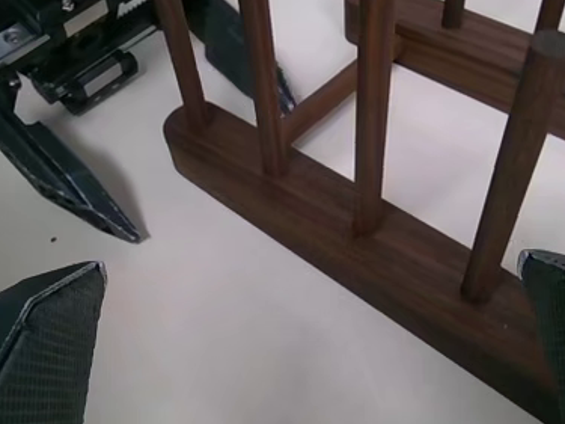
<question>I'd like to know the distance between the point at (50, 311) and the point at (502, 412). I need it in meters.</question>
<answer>Approx. 0.132 meters.</answer>
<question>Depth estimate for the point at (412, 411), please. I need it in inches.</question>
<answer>Approx. 6.5 inches.</answer>
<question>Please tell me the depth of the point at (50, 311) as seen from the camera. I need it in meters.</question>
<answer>Approx. 0.076 meters.</answer>
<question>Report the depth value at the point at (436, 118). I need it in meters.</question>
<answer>Approx. 0.237 meters.</answer>
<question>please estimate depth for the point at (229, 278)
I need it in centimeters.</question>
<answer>Approx. 19.9 centimeters.</answer>
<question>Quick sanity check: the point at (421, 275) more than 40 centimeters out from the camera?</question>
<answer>No.</answer>
